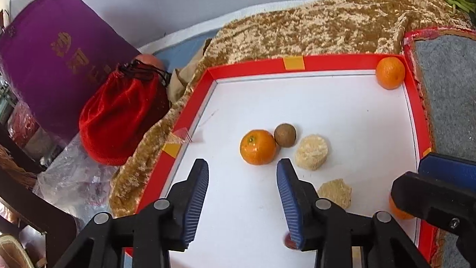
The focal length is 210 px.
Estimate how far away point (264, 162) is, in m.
0.187
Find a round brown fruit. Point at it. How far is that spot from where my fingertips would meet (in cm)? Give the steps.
Where the fingertips would meet: pixel (241, 164), depth ≈ 13.1 cm
Round brown fruit: pixel (285, 133), depth ≈ 18.7 cm
Ahead = object depth − fingertip depth = 18.7 − 13.1 = 5.6 cm
Right of the fingertips ≈ 4.0 cm
Down from the fingertips ≈ -1.3 cm
Straight-line distance = √(ahead² + right² + down²) = √(5.6² + 4.0² + (-1.3)²) = 7.0 cm
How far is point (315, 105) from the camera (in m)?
0.216
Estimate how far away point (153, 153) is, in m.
0.227
